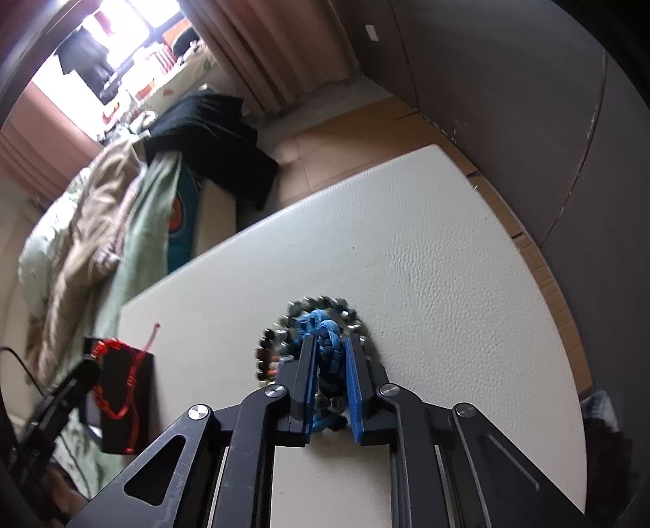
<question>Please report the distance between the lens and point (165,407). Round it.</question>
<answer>about 0.17 m</answer>
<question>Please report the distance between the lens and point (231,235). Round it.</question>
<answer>about 0.72 m</answer>
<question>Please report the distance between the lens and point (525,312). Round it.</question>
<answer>about 0.10 m</answer>
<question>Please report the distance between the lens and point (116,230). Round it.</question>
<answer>about 0.37 m</answer>
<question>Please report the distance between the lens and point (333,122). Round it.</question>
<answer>about 1.02 m</answer>
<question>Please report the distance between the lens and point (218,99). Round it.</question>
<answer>about 0.79 m</answer>
